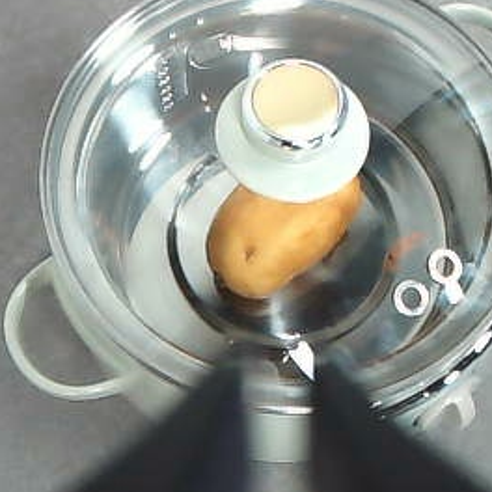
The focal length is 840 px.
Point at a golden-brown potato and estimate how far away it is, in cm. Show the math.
Position in the image: (273, 243)
Edges: (206, 245), (344, 237)
Apparent size = √((344 - 206)² + (245 - 237)²) = 138 px
Real size ≈ 7.2 cm
Distance = focal length · real size / apparent size = 840 · 7.2 / 138 = 43.8 cm
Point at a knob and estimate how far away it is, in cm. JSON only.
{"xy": [295, 118], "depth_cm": 35.5}
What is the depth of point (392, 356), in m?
0.392
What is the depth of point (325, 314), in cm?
48.1
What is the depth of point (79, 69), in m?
0.426
